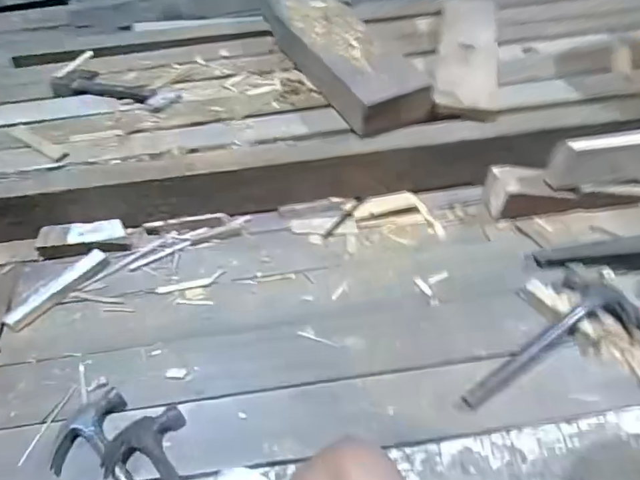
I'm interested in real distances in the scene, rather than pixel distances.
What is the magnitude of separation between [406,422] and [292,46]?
2.535 feet

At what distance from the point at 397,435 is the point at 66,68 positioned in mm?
1079

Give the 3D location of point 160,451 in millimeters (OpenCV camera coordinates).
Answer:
(-222, 293, 678)

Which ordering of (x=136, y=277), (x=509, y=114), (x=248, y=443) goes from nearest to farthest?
(x=248, y=443), (x=136, y=277), (x=509, y=114)

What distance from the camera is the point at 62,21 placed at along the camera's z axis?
4.639 ft

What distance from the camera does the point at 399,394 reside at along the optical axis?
29.71 inches

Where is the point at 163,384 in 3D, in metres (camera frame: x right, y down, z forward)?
(-0.246, 0.225, 0.759)

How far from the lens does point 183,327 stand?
2.710 feet

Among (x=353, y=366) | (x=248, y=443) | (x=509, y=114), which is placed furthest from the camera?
(x=509, y=114)

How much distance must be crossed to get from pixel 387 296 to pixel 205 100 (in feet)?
1.79

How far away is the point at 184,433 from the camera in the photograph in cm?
71.0

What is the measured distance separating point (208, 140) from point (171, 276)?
0.882 ft

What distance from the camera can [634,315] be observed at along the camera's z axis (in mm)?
840

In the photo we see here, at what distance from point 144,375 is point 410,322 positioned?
1.433ft

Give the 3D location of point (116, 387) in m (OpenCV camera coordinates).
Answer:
(-0.316, 0.229, 0.745)

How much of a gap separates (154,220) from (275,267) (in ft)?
0.82

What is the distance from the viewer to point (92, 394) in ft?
2.40

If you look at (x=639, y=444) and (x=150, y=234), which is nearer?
(x=639, y=444)

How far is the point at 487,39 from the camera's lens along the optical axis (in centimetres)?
110.2

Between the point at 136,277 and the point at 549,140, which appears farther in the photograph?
the point at 549,140

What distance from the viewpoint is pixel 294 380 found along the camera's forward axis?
0.78 m

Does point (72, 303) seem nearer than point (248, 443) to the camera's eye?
No

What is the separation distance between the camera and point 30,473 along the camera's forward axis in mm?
646
